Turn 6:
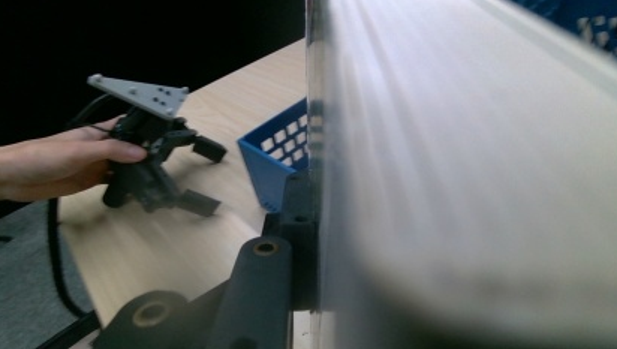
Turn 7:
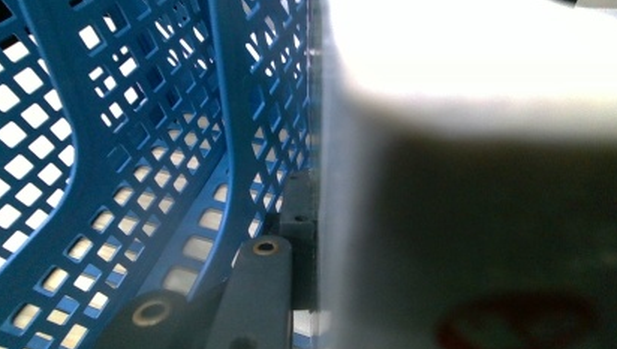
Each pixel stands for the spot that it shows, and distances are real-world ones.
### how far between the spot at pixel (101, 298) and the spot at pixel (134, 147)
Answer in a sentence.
The distance of the spot at pixel (101, 298) from the spot at pixel (134, 147) is about 9.8 cm.

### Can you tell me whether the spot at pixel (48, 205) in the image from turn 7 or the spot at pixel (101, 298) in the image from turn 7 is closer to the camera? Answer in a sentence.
Of the spot at pixel (48, 205) in the image from turn 7 and the spot at pixel (101, 298) in the image from turn 7, the camera is closer to the spot at pixel (101, 298) in the image from turn 7.

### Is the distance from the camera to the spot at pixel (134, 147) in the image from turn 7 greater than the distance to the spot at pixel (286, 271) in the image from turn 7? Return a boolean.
True

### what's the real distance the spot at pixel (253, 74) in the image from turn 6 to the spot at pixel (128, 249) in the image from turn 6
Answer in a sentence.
The segment joining the spot at pixel (253, 74) in the image from turn 6 and the spot at pixel (128, 249) in the image from turn 6 has a length of 40.6 cm.

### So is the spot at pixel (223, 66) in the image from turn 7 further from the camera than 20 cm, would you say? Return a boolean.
False

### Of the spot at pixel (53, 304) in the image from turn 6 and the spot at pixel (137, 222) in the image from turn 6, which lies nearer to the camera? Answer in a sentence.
The spot at pixel (53, 304) in the image from turn 6 and the spot at pixel (137, 222) in the image from turn 6 differ in depth, and the closer of them is the spot at pixel (137, 222) in the image from turn 6.

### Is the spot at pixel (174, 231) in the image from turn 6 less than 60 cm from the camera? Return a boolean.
True

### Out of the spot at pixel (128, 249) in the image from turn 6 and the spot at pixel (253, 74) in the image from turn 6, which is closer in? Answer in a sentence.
Out of the spot at pixel (128, 249) in the image from turn 6 and the spot at pixel (253, 74) in the image from turn 6, closest to the camera is the spot at pixel (128, 249) in the image from turn 6.

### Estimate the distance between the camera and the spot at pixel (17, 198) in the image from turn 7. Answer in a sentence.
From the lens, the spot at pixel (17, 198) in the image from turn 7 is about 20.8 cm away.

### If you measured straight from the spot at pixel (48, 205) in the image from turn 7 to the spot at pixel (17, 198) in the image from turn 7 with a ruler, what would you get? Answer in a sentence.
The spot at pixel (48, 205) in the image from turn 7 and the spot at pixel (17, 198) in the image from turn 7 are 2.2 cm apart.

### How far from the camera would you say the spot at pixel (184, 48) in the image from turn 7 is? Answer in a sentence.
The range from the camera to the spot at pixel (184, 48) in the image from turn 7 is 21.2 cm.

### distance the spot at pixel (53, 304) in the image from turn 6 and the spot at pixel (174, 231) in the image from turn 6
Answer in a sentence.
Measured in 3D, the distance from the spot at pixel (53, 304) in the image from turn 6 to the spot at pixel (174, 231) in the image from turn 6 is 119.4 cm.

